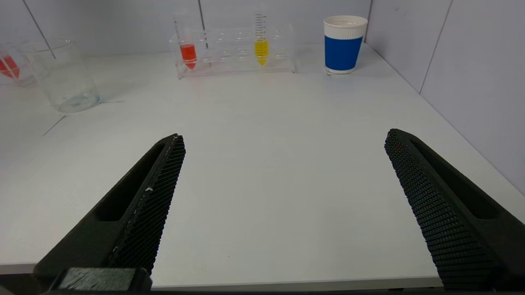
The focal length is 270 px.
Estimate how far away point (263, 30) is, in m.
0.52
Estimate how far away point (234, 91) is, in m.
0.48
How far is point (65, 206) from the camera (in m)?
0.29
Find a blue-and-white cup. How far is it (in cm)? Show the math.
Location: (345, 27)
Edges: (325, 44), (360, 44)
Size in the image = 360 - 325 = 35 px
Real size ≈ 6.4 cm
Distance from the camera = focal length * real size / size in the image = 270 * 6.4 / 35 = 49.4 cm
